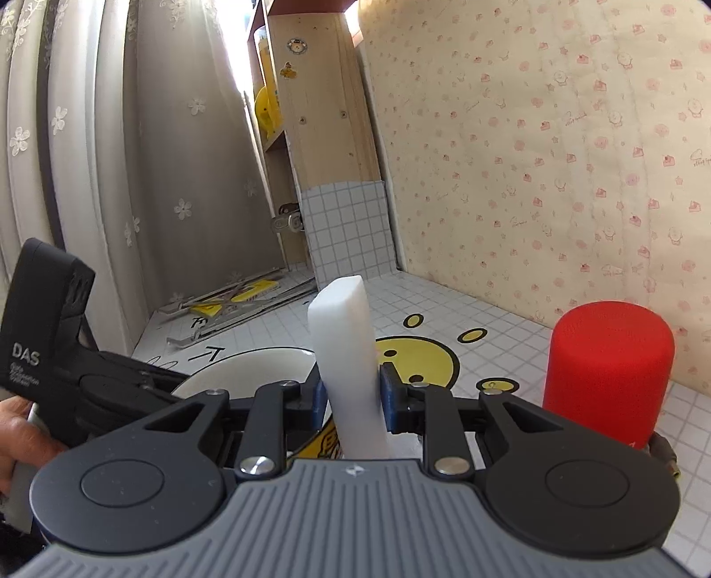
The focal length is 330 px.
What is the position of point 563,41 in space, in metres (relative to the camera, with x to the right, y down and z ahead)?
(0.157, -0.189, 0.161)

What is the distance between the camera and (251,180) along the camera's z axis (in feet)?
2.002

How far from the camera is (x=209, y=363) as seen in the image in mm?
356

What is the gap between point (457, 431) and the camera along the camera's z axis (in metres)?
0.068

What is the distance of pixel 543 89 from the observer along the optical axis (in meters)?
0.201

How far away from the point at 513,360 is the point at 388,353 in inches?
4.64

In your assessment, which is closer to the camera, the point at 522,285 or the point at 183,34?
the point at 522,285

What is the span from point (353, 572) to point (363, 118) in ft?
1.720

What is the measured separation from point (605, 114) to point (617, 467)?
0.240m

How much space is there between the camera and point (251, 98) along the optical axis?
22.66 inches

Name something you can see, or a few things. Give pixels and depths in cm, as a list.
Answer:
- red cylinder (609, 372): 11.5 cm
- white sponge block (351, 355): 10.9 cm

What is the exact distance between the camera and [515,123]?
24.5cm

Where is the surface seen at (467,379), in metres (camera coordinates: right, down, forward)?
(0.090, 0.072, 0.255)

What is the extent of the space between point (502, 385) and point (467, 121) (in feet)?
0.834

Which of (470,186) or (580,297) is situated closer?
(580,297)

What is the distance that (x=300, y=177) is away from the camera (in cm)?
44.6

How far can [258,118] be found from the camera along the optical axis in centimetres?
56.5

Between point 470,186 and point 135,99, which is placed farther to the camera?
point 135,99
